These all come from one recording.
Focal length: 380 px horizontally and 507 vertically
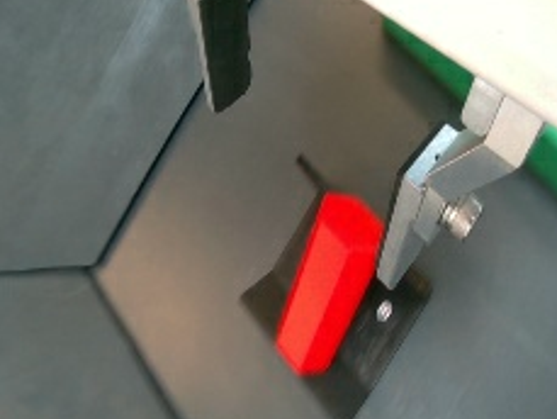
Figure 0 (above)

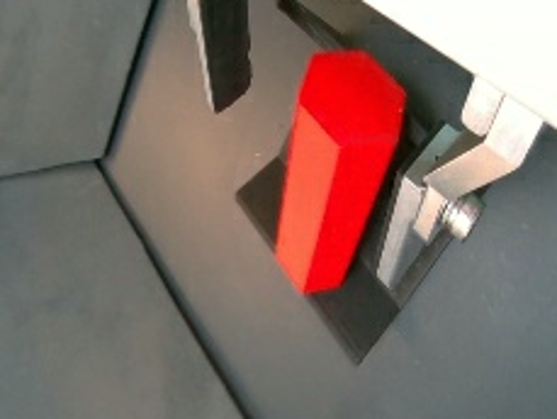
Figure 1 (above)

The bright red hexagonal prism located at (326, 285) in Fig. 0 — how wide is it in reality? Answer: 4.9 cm
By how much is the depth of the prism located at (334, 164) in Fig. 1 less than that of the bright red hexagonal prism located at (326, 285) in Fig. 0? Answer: 9.8 cm
